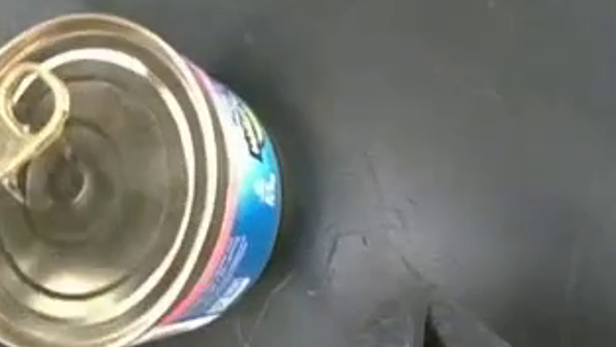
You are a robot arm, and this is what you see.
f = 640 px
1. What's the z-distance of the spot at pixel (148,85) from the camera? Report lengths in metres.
0.149 m from the camera.
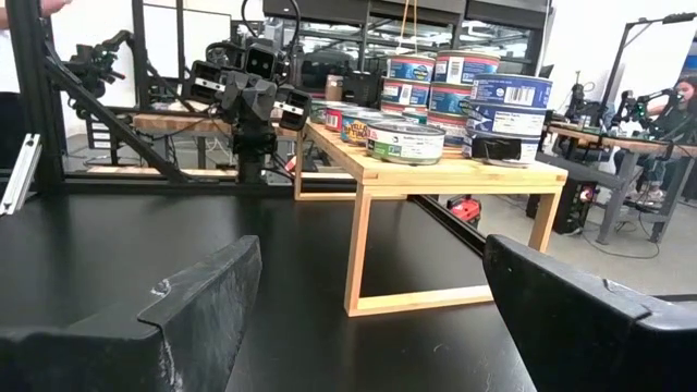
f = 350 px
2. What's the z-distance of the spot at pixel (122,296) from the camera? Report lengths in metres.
0.376 m from the camera.
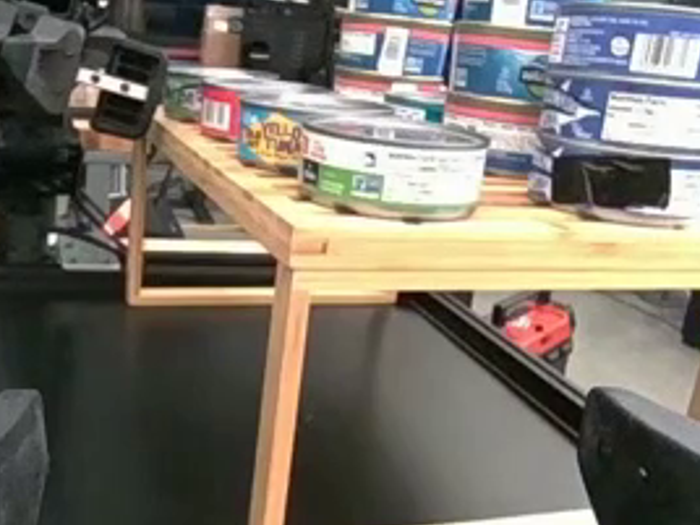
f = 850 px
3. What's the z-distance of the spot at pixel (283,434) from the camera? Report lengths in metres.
0.360 m from the camera.
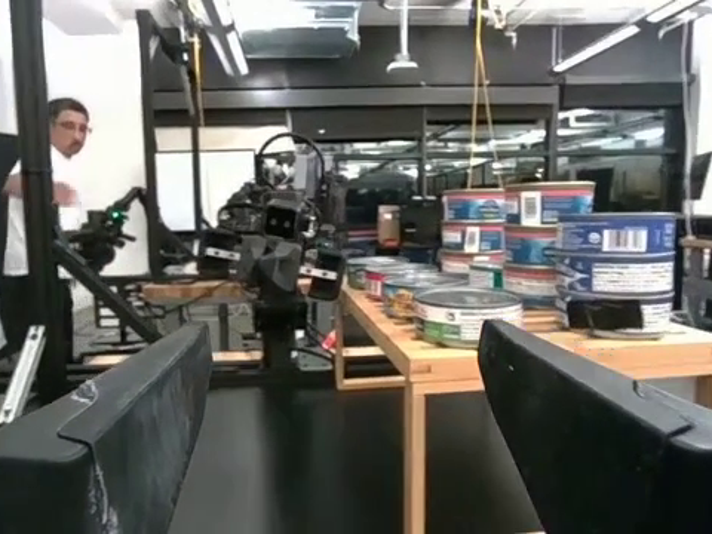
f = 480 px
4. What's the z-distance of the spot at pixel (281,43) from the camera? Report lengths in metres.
4.602 m from the camera.
